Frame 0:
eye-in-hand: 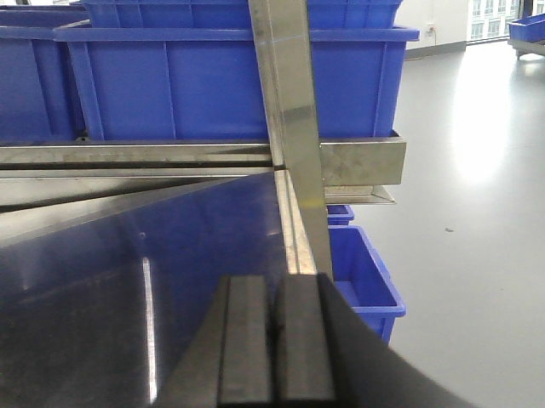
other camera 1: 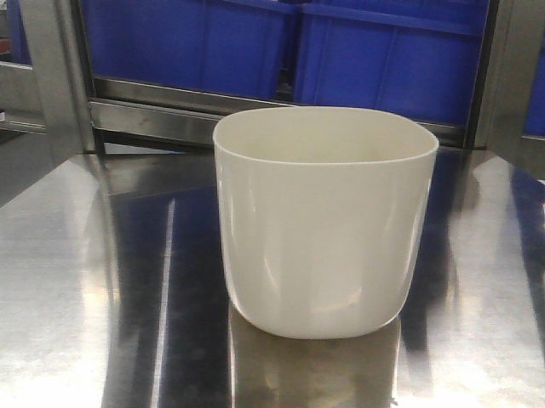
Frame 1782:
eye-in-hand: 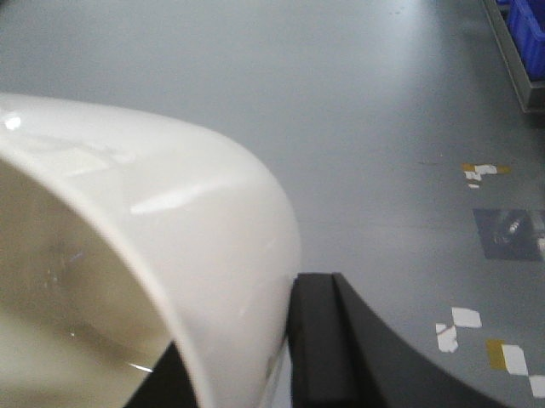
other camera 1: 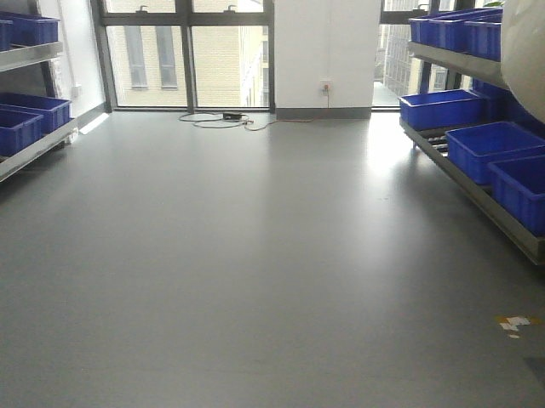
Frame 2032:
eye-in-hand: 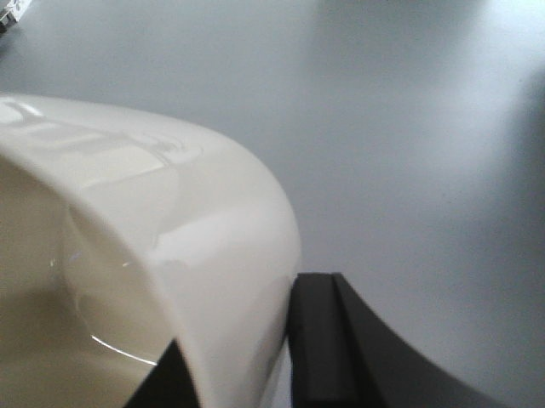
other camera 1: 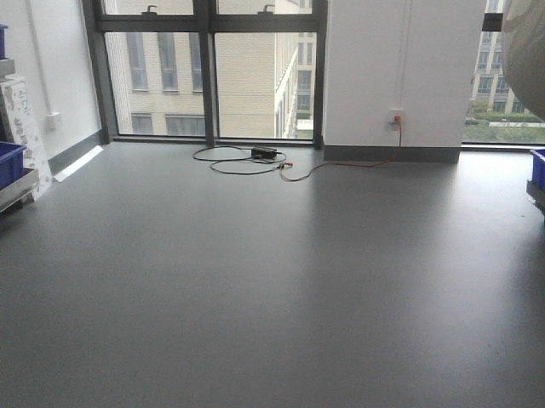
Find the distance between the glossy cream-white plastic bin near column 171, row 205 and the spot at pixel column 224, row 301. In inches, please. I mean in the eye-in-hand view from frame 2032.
1.1
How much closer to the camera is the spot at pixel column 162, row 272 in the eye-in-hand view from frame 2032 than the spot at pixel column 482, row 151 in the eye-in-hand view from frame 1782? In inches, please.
37.9
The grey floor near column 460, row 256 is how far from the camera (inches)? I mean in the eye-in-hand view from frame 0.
53.9
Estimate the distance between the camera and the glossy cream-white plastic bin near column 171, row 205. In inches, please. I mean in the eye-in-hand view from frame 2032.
4.1
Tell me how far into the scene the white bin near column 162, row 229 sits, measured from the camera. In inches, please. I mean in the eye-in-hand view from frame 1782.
3.4
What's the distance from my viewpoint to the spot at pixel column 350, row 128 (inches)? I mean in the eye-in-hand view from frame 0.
23.2
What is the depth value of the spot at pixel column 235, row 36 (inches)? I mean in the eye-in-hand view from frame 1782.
83.5
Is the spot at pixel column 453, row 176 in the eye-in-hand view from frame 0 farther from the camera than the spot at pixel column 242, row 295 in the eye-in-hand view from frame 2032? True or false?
true
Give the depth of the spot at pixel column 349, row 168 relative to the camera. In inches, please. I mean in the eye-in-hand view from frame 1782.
55.4
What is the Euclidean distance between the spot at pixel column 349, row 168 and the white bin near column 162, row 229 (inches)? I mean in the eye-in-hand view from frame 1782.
53.2
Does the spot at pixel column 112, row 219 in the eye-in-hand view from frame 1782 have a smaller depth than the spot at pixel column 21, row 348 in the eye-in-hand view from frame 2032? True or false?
true
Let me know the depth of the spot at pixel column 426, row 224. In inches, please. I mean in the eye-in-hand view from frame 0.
62.4
